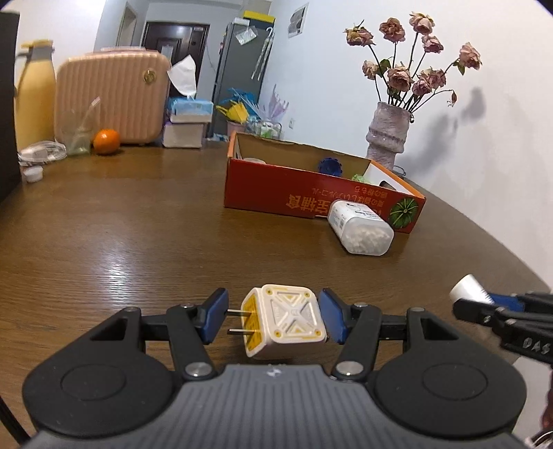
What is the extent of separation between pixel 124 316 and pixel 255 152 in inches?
19.11

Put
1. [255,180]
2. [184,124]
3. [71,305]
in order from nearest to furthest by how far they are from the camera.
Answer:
[71,305] < [255,180] < [184,124]

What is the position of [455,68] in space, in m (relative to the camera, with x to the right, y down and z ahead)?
(0.645, -0.580, 0.617)

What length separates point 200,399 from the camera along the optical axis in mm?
47

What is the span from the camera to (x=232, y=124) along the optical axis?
106.95 inches

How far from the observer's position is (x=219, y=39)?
3.612 metres

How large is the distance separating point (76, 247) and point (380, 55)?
4.605ft

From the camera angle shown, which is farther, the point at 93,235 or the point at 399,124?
the point at 399,124

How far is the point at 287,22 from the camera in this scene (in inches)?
81.55

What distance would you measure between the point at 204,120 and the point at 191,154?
3.88 inches

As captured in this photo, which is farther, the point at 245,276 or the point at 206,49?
the point at 206,49

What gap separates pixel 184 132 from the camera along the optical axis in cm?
56.7

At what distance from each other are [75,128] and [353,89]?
4.395ft

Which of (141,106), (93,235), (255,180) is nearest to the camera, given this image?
(93,235)

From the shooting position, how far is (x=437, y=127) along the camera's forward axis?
75.4 centimetres

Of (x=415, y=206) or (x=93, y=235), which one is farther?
(x=415, y=206)

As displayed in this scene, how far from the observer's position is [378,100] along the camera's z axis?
1073 millimetres

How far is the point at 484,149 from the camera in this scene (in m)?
0.580

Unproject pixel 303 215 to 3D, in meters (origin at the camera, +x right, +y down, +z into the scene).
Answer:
(0.040, -0.021, 0.369)

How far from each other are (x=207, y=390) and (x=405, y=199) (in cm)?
40.3

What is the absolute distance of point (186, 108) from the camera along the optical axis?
1.754ft

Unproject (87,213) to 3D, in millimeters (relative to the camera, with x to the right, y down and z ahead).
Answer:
(-239, -22, 266)

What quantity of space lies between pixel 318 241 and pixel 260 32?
3.191 meters
